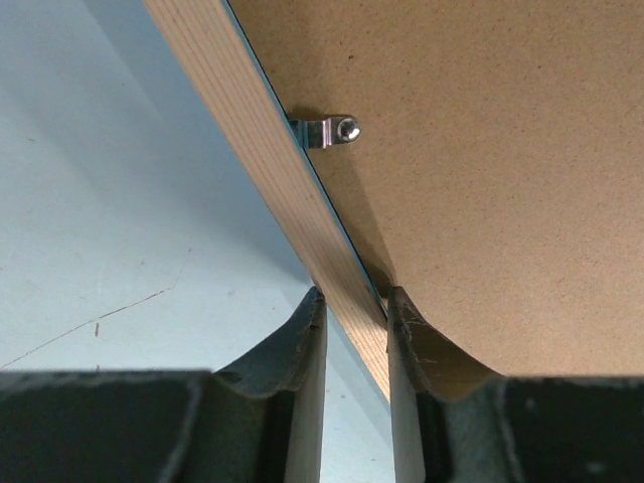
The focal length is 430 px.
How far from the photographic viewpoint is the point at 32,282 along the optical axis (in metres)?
0.14

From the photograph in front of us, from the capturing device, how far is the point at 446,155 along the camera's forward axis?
5.16 inches

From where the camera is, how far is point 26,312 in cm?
15.1

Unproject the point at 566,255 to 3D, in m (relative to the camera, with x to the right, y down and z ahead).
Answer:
(0.091, 0.005, 0.153)

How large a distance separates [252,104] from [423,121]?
49 mm

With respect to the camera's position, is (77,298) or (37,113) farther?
(77,298)

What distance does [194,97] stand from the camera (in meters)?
0.12

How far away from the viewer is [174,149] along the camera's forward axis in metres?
0.13

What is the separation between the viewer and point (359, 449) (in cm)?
21.3

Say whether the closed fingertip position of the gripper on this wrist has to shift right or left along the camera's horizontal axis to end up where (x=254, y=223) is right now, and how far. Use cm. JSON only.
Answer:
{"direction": "left", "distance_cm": 3.5}

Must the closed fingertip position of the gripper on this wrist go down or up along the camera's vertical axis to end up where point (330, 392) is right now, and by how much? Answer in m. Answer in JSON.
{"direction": "down", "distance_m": 0.046}

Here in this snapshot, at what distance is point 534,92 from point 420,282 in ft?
0.24

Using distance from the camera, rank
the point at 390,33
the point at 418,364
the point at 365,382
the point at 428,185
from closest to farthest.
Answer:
the point at 418,364 < the point at 390,33 < the point at 428,185 < the point at 365,382

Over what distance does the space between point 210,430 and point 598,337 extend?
188 millimetres

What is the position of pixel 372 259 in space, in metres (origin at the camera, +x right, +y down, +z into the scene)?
(0.018, 0.006, 0.149)

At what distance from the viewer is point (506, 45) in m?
0.12

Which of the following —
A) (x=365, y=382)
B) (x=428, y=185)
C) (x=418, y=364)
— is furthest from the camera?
(x=365, y=382)

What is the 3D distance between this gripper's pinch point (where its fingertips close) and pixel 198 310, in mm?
58

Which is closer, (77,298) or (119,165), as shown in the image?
(119,165)

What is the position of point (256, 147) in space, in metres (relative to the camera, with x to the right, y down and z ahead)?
(-0.017, -0.025, 0.118)

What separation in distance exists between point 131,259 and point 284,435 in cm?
10.1

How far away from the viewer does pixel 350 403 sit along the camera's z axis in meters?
0.19

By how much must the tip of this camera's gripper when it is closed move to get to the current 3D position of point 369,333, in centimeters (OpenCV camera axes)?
(0.4, 1.3, 0.3)

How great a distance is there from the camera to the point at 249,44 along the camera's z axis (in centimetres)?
11.0

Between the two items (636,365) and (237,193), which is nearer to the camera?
(237,193)

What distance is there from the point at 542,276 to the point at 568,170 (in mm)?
43
